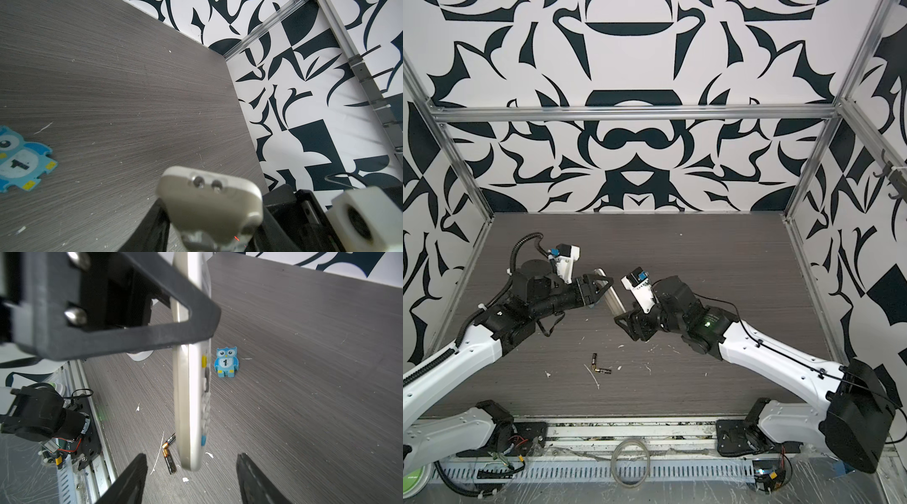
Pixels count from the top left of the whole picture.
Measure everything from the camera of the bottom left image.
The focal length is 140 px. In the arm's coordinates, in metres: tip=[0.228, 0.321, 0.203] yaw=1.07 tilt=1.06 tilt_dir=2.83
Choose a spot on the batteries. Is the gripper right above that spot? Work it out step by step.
Batteries: at (169, 441)
Where the gripper would land: (190, 460)
Offset right in the image ≈ -0.105 m
Offset up in the image ≈ 0.048 m
Image right, in the arm's axes = (cos(yaw), sin(yaw)) = (cos(1.07), sin(1.07)) = (0.480, 0.877)
Image up, in the arm's axes = (-sin(yaw), cos(yaw)) = (-0.877, 0.480)
Move = offset right * image right + offset up * image up = -0.105 * (0.480, 0.877) + 0.048 * (-0.877, 0.480) = (-0.092, -0.069) m
Goal = tip + move = (0.228, 0.321) + (-0.092, -0.069) = (0.136, 0.252) m
Length of the move = sqrt((-0.092)^2 + (-0.069)^2) = 0.115 m
Lined up (within 0.02 m)? 0.115 >= 0.02, so no
